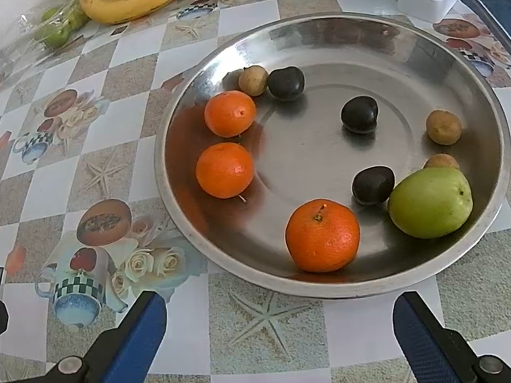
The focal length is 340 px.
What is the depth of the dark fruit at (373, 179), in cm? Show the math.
Real span ≈ 2.2 cm
Endpoints: (373, 166), (373, 204)
Span in the image = 204 - 166 = 38 px
Distance = focal length * real span / span in the image = 340 * 2.2 / 38 = 19.7 cm
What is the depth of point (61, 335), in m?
0.198
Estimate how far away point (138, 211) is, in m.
0.237
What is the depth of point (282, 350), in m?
0.176
